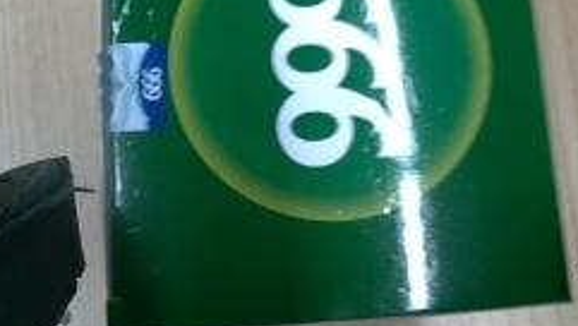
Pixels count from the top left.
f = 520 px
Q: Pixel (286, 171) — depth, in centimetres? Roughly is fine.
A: 9
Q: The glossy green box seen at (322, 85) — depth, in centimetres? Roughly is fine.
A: 9
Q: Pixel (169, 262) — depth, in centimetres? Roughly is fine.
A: 8
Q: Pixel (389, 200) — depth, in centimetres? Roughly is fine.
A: 8
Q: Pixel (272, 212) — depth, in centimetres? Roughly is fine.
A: 8
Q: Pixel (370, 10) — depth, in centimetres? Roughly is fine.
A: 9
